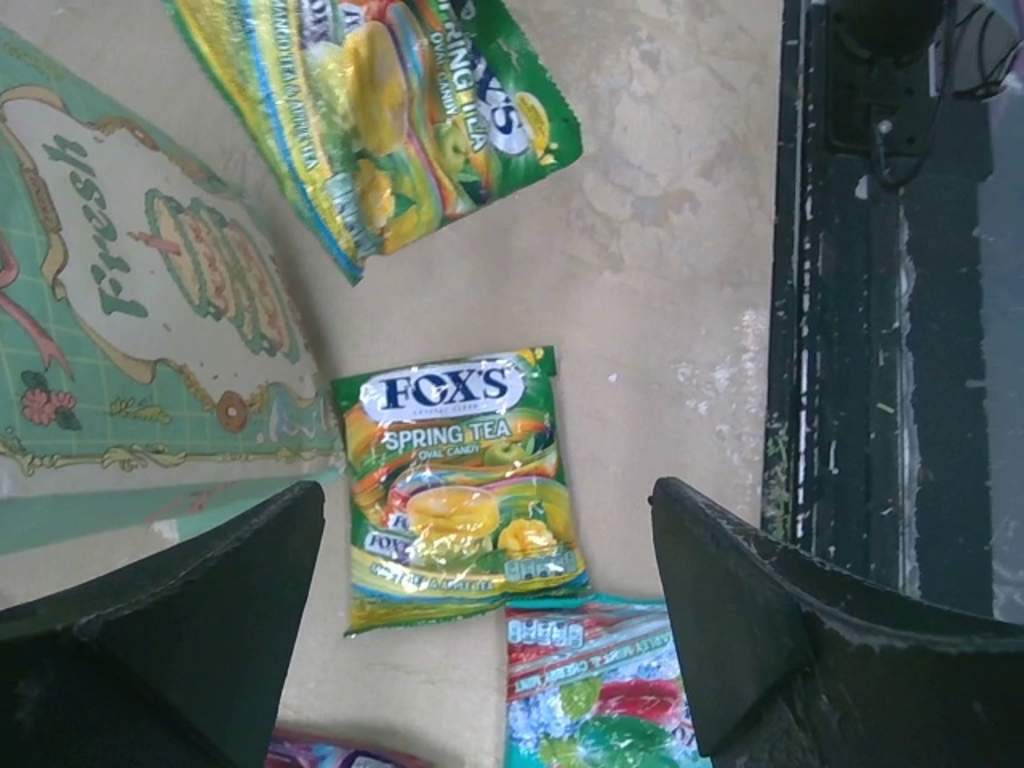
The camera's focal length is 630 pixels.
Is the breadth of the yellow-green Spring Tea packet smaller than 20 cm?
(A) No
(B) Yes
Answer: B
I'd like to know which is nearer the camera: the paper bag or the yellow-green Spring Tea packet.
(A) the yellow-green Spring Tea packet
(B) the paper bag
Answer: B
what is distance of the tan table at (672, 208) to the camera
(A) 161.5 cm
(B) 313.7 cm
(C) 42.8 cm
(D) 83.2 cm
Answer: C
